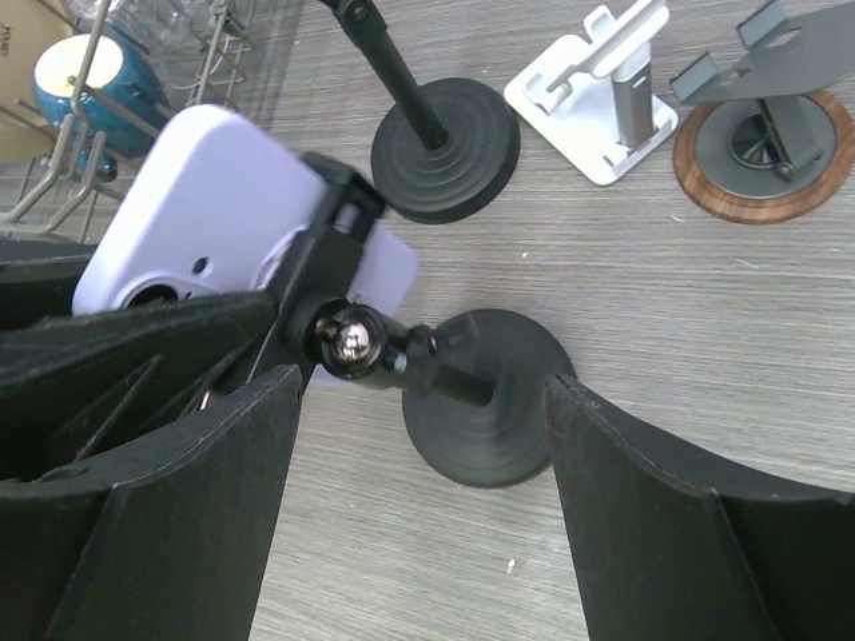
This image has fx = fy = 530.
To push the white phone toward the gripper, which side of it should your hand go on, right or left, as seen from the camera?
left

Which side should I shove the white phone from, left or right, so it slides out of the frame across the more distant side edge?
left

